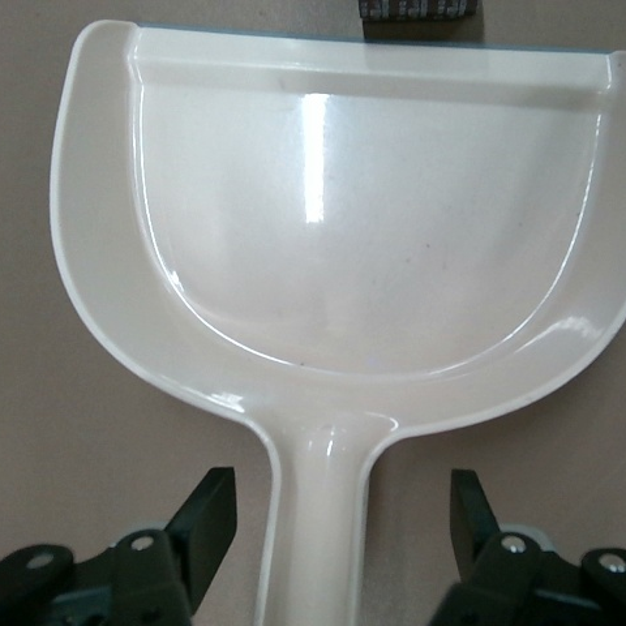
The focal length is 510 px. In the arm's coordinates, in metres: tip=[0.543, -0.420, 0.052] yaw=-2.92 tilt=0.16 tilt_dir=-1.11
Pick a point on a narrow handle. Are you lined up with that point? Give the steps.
Narrow handle: at (312, 564)
Spot straight below the gripper: (341, 509)
Gap right in the picture ≈ -0.007 m
Gap up in the picture ≈ -0.013 m
Picture right, in the arm's axes = (cos(yaw), sin(yaw)) = (cos(-2.92), sin(-2.92)) = (-0.976, -0.220)
Picture up, in the arm's axes = (-sin(yaw), cos(yaw)) = (0.220, -0.976)
Move = gap right * picture right + gap up * picture up = -0.007 * (-0.976, -0.220) + (-0.013) * (0.220, -0.976) = (0.004, 0.014) m
New position = tip + move = (0.543, -0.420) + (0.004, 0.014) = (0.547, -0.406) m
Length of the move = sqrt(0.004^2 + 0.014^2) = 0.015 m
Lined up (within 0.02 m)? 0.015 < 0.02, so yes
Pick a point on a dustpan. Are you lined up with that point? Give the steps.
Dustpan: at (352, 247)
Spot straight below the gripper: (341, 509)
Gap right in the picture ≈ 0.001 m
Gap up in the picture ≈ 0.096 m
Picture right, in the arm's axes = (cos(yaw), sin(yaw)) = (cos(-2.92), sin(-2.92)) = (-0.976, -0.220)
Picture up, in the arm's axes = (-sin(yaw), cos(yaw)) = (0.220, -0.976)
Move = gap right * picture right + gap up * picture up = 0.001 * (-0.976, -0.220) + 0.096 * (0.220, -0.976) = (0.020, -0.094) m
New position = tip + move = (0.543, -0.420) + (0.020, -0.094) = (0.563, -0.514) m
Length of the move = sqrt(0.020^2 + (-0.094)^2) = 0.096 m
Lined up (within 0.02 m)? 0.096 >= 0.02, so no
